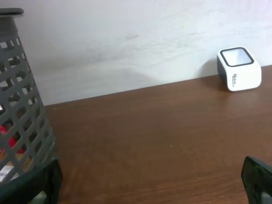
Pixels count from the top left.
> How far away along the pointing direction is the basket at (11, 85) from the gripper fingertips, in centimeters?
17.5 cm.
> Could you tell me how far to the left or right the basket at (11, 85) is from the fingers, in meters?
0.204 m left.
